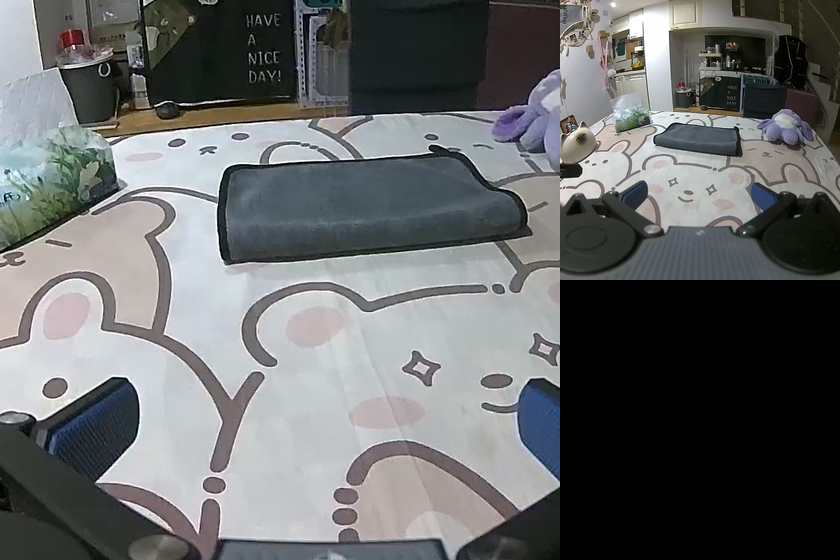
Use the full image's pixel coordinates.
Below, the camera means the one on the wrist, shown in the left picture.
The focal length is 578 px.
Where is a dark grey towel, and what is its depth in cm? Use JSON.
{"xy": [369, 208], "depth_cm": 58.3}
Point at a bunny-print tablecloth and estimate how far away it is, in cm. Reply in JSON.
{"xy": [331, 343], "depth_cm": 43.2}
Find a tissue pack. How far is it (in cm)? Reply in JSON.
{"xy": [37, 181], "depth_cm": 54.1}
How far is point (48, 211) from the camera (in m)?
0.563
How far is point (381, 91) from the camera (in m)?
1.442
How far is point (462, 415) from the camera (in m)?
0.370
